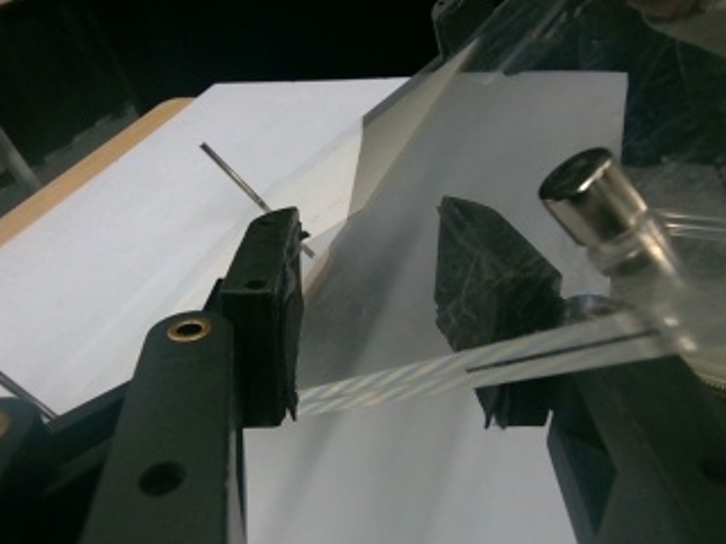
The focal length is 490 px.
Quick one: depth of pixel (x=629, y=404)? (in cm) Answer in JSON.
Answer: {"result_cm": 7}
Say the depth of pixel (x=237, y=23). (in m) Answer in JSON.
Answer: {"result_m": 1.17}
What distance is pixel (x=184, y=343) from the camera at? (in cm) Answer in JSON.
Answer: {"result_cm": 8}
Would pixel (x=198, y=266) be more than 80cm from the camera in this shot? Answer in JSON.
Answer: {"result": false}
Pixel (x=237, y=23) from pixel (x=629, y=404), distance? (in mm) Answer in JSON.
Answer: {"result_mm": 1310}
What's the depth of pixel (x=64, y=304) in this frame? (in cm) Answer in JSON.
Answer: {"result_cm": 36}
